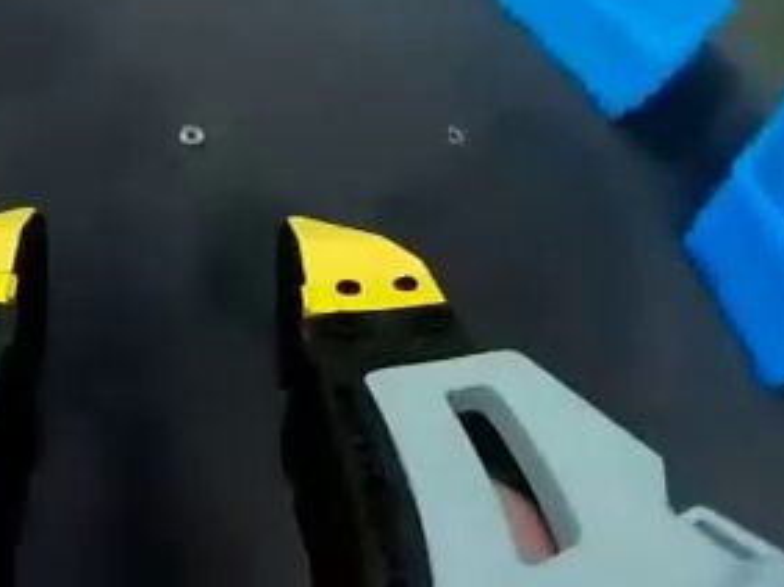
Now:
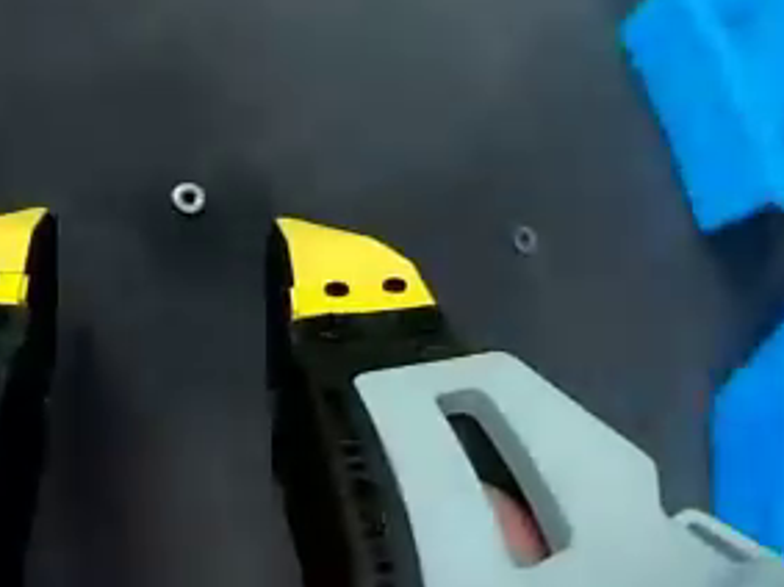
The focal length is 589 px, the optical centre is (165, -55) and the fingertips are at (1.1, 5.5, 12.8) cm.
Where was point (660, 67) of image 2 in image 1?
[538, 14]
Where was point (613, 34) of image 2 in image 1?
[493, 2]
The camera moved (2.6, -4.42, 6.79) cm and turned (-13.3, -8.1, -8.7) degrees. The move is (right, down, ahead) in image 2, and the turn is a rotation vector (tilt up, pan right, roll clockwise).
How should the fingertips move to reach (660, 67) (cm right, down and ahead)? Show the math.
In image 1: (538, 14)
Lens distortion: too large to triangulate
Depth by eye ≈ 18.6 cm
Right of the camera ≈ 21.8 cm
Down from the camera ≈ 5.4 cm
Offset = (right, down, depth) - fingertips = (21.8, 5.4, 18.6) - (1.1, 5.5, 12.8) = (20.7, -0.1, 5.8) cm
Would closing now pinch that exact spot? no
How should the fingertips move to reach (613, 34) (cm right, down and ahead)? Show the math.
In image 1: (493, 2)
Lens distortion: significant, but it mostly cancels in the depth
Corrected for the turn = (493, 2) rotated by (13.3, 8.1, 8.7) degrees = (606, -76)
Parallax in y = -76 - 34 = -110 px
Pixels from centre = -76 - (-55) = -21 px
Depth = (focal length × move down - pixels from centre × move ahead) / parallax = (589 × (-4.42) - (-21) × 6.79) / (-110) = (-2603.38 - (-142.59)) / (-110) = -2460.79 / (-110) = 22.4 cm
Right of the camera ≈ 21.9 cm
Down from the camera ≈ 4.4 cm
Offset = (right, down, depth) - fingertips = (21.9, 4.4, 22.4) - (1.1, 5.5, 12.8) = (20.8, -1.1, 9.6) cm
Would closing now pinch that exact spot? no
